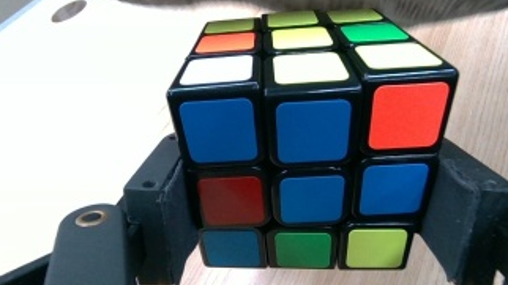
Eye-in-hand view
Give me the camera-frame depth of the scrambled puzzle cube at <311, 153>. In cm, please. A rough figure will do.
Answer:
Maybe 8 centimetres.
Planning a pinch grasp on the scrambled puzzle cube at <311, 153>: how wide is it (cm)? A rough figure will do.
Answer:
I'd say 6 centimetres.
